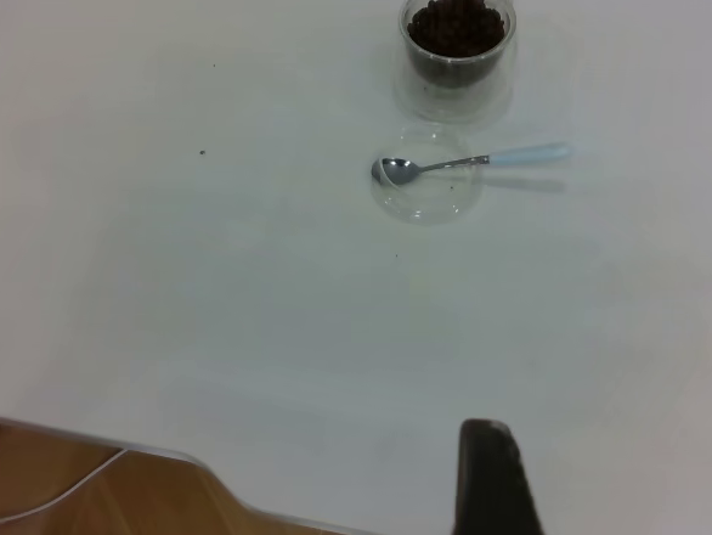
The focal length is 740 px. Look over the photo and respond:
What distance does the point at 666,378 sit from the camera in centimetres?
49.6

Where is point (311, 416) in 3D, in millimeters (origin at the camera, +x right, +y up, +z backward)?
(-30, -99, -491)

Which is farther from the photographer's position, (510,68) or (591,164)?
(510,68)

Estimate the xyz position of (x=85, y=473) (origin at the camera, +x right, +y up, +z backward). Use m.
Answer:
(-0.452, -0.345, -1.239)

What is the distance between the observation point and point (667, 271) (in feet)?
1.758

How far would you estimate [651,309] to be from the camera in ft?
1.710

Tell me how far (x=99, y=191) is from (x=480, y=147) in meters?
0.307

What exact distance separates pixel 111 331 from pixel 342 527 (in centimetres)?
21.4

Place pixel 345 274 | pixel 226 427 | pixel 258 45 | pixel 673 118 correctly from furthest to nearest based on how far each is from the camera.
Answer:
pixel 258 45, pixel 673 118, pixel 345 274, pixel 226 427

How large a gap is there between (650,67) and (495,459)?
605 mm

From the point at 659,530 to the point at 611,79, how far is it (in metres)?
0.364

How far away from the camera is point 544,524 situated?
17.84 inches

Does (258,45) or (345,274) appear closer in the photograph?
(345,274)

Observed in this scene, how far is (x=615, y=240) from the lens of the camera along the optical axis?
1.805ft

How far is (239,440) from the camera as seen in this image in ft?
1.591

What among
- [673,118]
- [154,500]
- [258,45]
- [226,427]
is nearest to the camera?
[226,427]

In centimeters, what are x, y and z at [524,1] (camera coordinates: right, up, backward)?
(15.2, 24.1, -67.7)

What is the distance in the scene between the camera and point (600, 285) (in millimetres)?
532

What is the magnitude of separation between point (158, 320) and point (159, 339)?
1.6cm

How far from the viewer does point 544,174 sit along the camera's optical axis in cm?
58.2

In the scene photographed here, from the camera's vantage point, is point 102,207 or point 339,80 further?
point 339,80

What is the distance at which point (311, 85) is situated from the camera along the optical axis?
0.638 meters

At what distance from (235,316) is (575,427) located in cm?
24.3
